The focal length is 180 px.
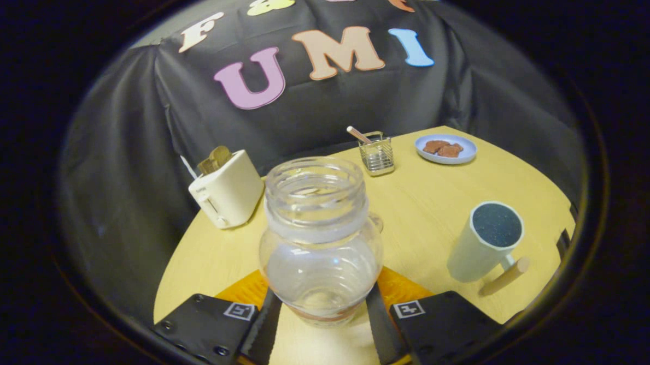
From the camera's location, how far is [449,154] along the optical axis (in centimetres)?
42.7

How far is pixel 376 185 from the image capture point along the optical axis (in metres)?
0.427

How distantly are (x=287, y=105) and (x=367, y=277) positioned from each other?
73.8cm

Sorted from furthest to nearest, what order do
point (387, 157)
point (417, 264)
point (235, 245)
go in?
1. point (387, 157)
2. point (235, 245)
3. point (417, 264)

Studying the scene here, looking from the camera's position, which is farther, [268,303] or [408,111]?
[408,111]

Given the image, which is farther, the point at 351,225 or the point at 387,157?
the point at 387,157

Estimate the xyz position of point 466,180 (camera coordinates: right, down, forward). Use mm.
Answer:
(349, -13, 343)

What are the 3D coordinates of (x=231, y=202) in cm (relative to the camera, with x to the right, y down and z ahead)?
(-22.3, 5.1, 38.4)

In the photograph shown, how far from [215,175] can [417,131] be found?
33.58 inches

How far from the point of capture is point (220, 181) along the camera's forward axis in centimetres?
35.6

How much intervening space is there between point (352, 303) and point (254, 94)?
31.04 inches

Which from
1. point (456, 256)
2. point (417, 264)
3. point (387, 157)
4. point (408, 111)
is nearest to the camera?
point (456, 256)

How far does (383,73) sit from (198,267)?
3.278 feet

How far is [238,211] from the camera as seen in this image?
1.311 ft

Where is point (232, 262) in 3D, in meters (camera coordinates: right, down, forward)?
(-0.190, 0.183, 0.296)

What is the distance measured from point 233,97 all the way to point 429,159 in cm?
77.7

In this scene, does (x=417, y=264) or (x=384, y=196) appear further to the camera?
(x=384, y=196)

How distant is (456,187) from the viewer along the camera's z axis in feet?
1.096

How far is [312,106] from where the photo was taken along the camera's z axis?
2.208 ft

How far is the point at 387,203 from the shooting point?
1.166 feet

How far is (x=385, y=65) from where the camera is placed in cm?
59.1

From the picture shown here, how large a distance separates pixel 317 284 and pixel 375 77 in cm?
82.8

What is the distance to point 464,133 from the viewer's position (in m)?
0.564
